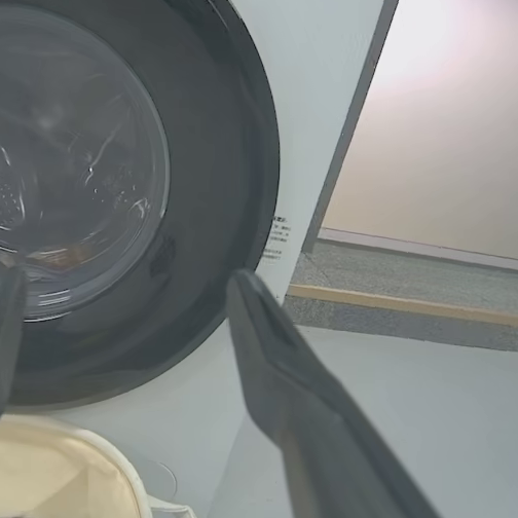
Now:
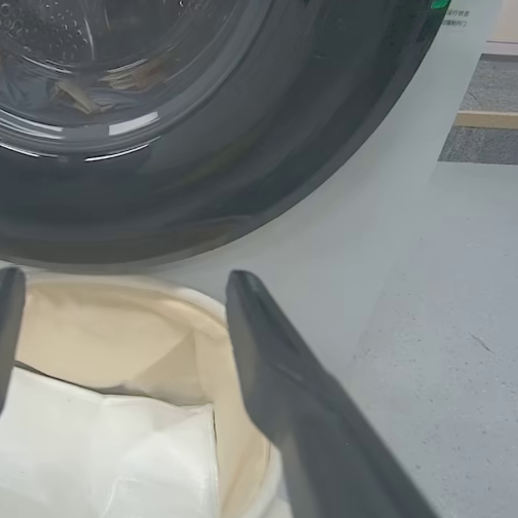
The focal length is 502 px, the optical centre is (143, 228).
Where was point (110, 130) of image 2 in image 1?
[37, 299]
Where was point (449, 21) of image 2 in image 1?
[267, 255]
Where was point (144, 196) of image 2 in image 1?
[59, 354]
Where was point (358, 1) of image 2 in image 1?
[210, 242]
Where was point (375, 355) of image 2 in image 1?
[238, 496]
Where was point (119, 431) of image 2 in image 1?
out of view
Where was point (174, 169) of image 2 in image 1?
[84, 335]
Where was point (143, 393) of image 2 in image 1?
out of view
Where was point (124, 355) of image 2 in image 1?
[25, 487]
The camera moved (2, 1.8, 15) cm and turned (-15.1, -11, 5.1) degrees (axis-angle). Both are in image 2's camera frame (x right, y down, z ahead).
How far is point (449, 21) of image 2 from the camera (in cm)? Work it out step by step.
Same point in image 1: (267, 255)
Lens distortion: too large to triangulate
Depth: about 33.5 cm
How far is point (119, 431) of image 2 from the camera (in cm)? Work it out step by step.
Same point in image 1: out of view, so can't triangulate
Depth: about 48.2 cm
